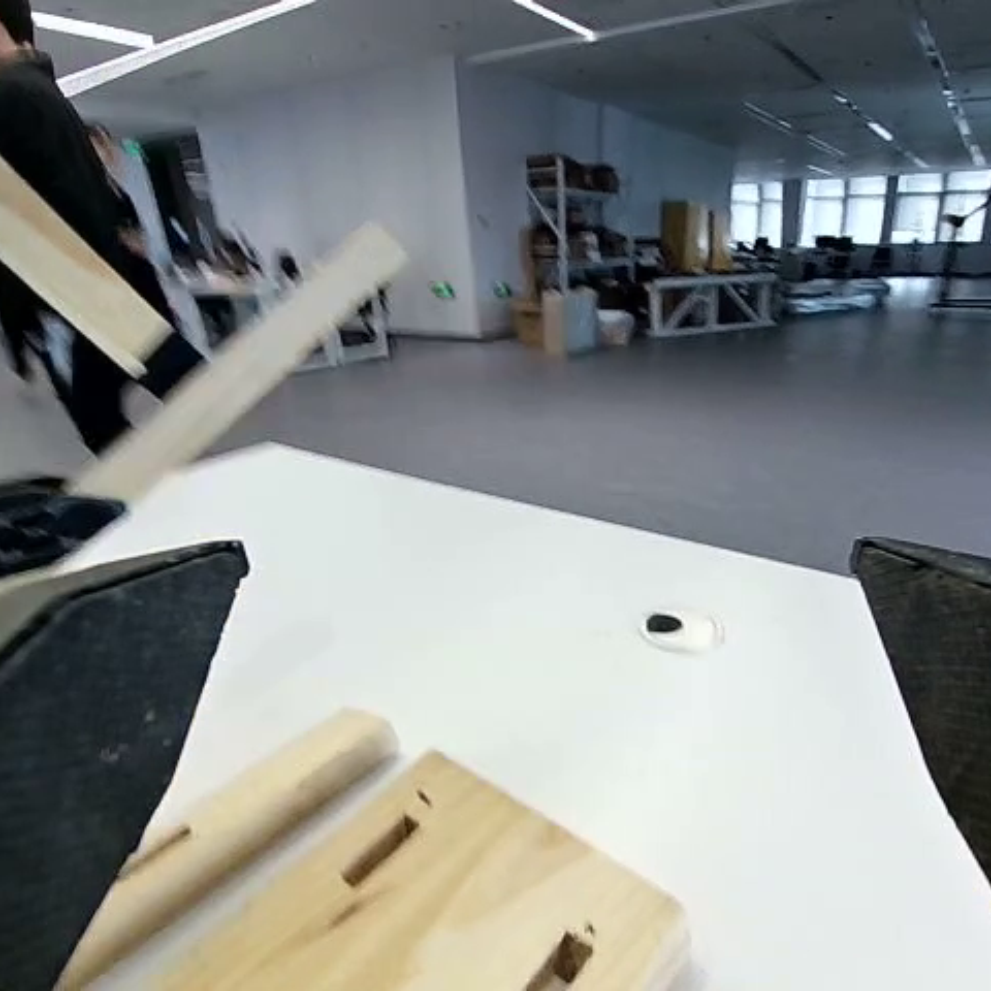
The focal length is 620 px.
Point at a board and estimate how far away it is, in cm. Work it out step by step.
Location: (283, 789)
Opposite edges: (191, 812), (234, 870)
Span in pixels = √((234 - 191)² + (870 - 812)²) = 72 px
True span ≈ 3.1 cm
Depth = focal length × true span / span in pixels = 620 × 3.1 / 72 = 26.7 cm
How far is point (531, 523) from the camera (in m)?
0.604
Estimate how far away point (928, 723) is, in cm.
7.9
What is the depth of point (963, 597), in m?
0.073
